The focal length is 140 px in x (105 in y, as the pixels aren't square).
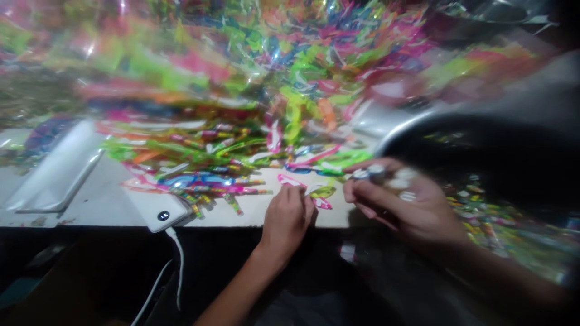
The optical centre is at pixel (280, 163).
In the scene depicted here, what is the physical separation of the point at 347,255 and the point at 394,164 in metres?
0.64

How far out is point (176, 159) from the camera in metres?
0.26

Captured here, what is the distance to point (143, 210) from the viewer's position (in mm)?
255

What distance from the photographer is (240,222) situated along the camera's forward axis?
0.927 ft

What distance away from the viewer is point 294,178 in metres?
0.32

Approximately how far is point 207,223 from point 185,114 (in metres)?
0.27

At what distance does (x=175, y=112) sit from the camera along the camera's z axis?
0.24 meters

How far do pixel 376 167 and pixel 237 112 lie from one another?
0.847ft

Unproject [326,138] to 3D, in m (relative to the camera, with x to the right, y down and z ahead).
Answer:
(0.109, -0.079, 0.339)

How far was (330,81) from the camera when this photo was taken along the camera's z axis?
1.467ft

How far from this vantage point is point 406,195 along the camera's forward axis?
0.14m

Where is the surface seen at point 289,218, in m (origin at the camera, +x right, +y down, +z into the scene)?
(0.014, 0.110, 0.218)

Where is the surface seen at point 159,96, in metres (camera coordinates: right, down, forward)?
(-0.182, -0.135, 0.215)

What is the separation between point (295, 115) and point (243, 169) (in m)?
0.19

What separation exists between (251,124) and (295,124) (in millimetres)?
92

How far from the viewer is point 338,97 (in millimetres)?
425

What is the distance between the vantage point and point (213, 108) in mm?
244
